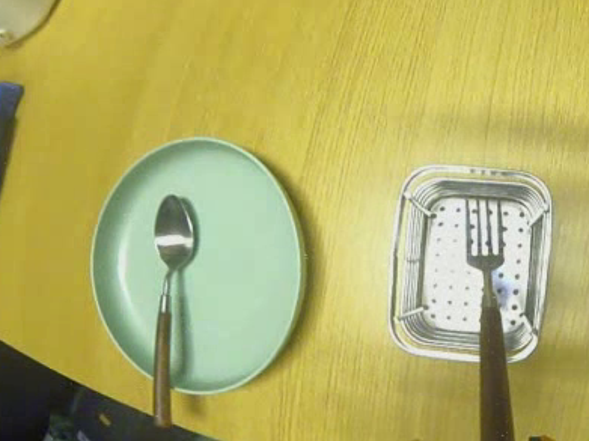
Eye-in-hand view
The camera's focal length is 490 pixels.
How far is the green plate near (249, 297) located from the point at (424, 24) in inches? Leave out the unit. -> 10.9
Does the camera see the point at (95, 50) from a shorter distance than the point at (321, 145)? -> No
Please tell me the depth of the green plate near (249, 297) as seen from the camera. In inches, please. Leave out the unit. -> 14.8
Find the distance between the point at (523, 41) and the camera. In inches, please. Leave out the unit. -> 12.6
What distance separates the point at (143, 419) from the point at (351, 375) in inches? Leave out the unit. -> 32.5
Given the point at (526, 298) and the point at (351, 375), return the one farther from the camera. -> point at (351, 375)
